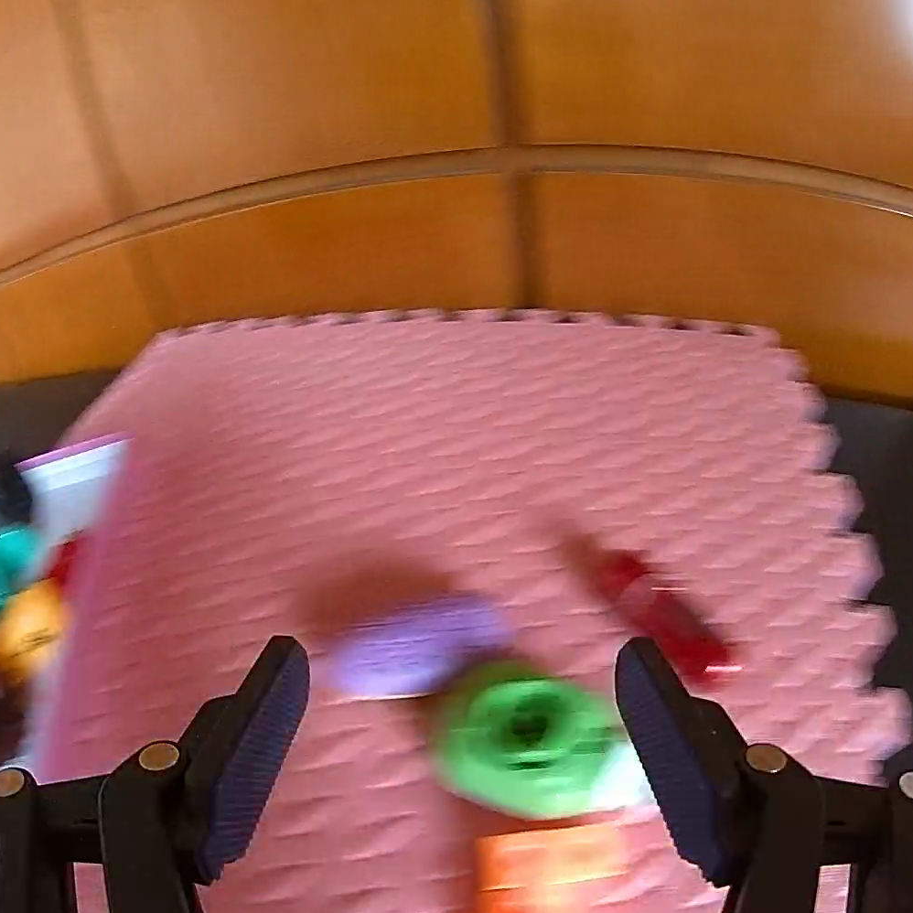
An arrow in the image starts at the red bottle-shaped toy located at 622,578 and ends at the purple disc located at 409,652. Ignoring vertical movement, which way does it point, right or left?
Left.
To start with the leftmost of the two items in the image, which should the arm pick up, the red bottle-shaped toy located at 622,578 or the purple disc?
The purple disc.
